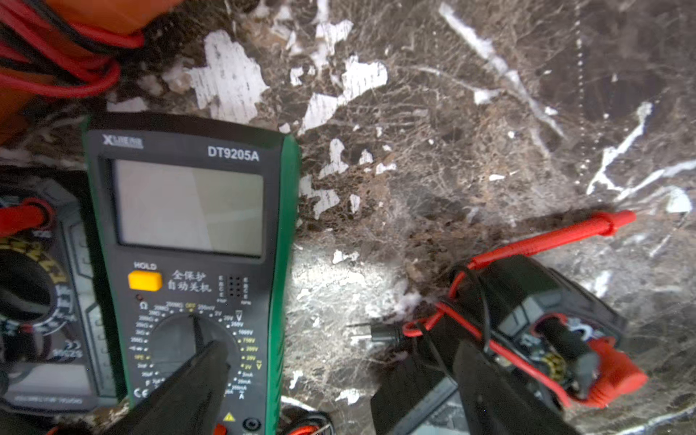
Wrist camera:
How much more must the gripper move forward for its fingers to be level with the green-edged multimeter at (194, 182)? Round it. The green-edged multimeter at (194, 182): 0.03 m.
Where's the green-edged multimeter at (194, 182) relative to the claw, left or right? left
